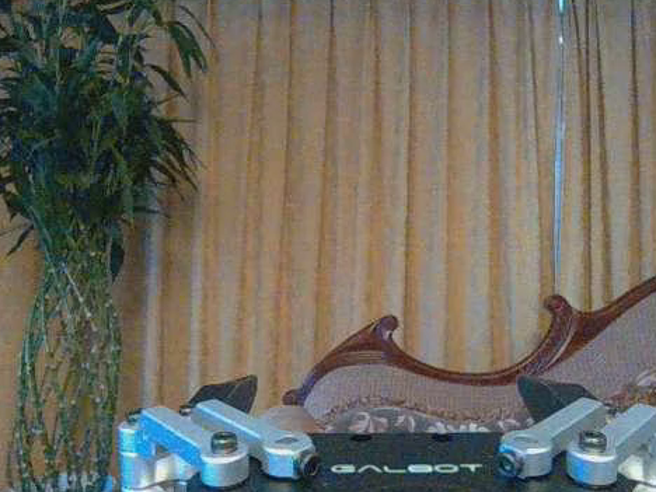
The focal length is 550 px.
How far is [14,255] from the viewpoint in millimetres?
2546

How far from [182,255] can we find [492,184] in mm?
1378

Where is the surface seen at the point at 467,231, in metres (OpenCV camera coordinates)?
(0.601, -0.060, 2.324)

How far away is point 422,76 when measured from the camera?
2.382m

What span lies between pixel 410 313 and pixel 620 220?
38.67 inches

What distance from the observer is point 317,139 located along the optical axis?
7.930 feet

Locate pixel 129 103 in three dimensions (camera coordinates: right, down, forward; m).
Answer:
(-0.636, -0.462, 1.820)

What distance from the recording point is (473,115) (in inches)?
92.42

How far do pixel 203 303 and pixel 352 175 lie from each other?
0.852 meters

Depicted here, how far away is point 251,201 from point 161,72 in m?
0.656

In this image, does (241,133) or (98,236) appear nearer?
(98,236)

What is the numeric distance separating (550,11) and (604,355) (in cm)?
151.7

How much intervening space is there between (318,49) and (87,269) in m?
1.345

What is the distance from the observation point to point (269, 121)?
2.444 metres

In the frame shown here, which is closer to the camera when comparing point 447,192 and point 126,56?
point 126,56

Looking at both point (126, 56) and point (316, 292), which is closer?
point (126, 56)

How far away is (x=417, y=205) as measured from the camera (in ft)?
7.715

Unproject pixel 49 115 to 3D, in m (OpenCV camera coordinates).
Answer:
(-0.821, -0.386, 1.681)

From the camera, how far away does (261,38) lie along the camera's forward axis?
97.37 inches

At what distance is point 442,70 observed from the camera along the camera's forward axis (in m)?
2.375

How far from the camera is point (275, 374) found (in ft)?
7.847
